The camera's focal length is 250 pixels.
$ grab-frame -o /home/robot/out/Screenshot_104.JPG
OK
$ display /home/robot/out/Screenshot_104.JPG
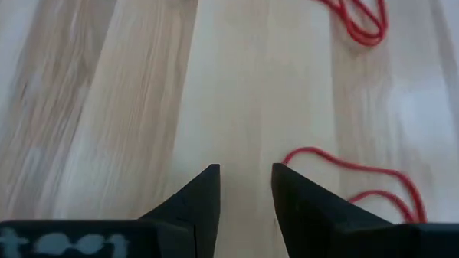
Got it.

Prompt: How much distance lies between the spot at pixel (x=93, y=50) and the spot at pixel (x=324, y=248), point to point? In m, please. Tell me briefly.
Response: Somewhere around 0.136 metres.

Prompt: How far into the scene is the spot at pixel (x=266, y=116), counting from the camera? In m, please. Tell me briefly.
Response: 0.141 metres or so.

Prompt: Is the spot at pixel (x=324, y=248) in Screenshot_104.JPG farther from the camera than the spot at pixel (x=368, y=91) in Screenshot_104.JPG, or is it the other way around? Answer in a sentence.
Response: I'd go with the spot at pixel (x=368, y=91) in Screenshot_104.JPG.

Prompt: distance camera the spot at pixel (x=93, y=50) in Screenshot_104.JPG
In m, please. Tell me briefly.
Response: Roughly 0.128 metres.

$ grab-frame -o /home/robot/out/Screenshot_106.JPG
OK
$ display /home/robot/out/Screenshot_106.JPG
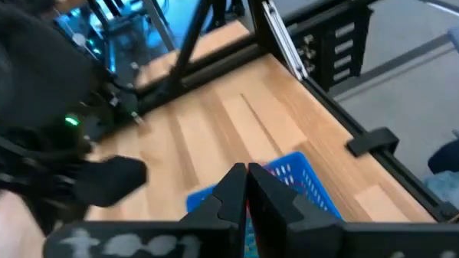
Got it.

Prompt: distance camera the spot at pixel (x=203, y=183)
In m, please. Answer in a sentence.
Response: The depth is 0.378 metres.

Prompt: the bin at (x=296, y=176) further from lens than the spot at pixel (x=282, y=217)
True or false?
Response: True

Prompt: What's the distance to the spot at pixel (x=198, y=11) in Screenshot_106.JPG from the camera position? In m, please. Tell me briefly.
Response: 0.423 metres.

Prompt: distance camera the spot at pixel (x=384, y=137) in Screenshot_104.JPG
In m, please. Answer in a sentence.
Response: I'd estimate 0.157 metres.

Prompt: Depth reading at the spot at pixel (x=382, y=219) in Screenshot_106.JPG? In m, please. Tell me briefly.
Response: Close to 0.278 metres.

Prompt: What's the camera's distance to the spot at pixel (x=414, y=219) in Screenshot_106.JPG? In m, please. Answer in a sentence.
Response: It's about 0.269 metres away.

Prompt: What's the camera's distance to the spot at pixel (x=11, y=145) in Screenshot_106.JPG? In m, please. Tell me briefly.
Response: Maybe 0.180 metres.

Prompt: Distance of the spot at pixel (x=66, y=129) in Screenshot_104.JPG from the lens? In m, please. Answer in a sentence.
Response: It's 0.114 metres away.

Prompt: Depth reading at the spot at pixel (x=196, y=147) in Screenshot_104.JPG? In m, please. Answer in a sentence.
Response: It's roughly 0.126 metres from the lens.

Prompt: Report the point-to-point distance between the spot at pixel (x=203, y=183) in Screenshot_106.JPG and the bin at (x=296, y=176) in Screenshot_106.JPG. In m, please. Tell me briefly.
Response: Around 0.143 metres.

